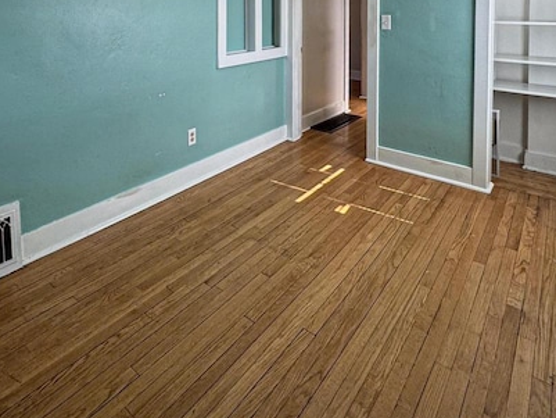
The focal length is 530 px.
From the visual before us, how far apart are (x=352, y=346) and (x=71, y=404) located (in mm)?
1127

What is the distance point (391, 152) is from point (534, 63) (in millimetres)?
1289

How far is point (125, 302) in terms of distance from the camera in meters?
2.61

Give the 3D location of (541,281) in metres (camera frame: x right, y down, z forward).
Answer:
(1.35, 0.37, 2.82)

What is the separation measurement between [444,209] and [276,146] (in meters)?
2.03

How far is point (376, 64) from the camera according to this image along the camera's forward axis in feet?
15.1

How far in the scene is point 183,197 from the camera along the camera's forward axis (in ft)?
13.2

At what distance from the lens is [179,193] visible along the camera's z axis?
13.4ft

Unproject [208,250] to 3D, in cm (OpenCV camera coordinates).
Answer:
(-41, 25, 316)

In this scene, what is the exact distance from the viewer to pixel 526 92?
416cm

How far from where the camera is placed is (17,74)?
2.77m

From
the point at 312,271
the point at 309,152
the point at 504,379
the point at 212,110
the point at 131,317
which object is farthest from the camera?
the point at 309,152

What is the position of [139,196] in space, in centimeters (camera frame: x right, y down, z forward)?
(-99, -9, 375)

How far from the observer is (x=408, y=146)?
4624 mm

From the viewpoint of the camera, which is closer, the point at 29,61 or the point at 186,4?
the point at 29,61

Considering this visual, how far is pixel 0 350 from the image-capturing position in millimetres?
2221

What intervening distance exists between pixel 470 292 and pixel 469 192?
1610 mm

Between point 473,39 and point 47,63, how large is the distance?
300cm

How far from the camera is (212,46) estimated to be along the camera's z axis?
4247 millimetres

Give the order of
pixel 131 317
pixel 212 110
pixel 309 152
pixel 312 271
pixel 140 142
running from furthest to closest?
pixel 309 152, pixel 212 110, pixel 140 142, pixel 312 271, pixel 131 317

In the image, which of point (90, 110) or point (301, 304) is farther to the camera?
point (90, 110)

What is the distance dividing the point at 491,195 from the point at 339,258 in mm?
1655
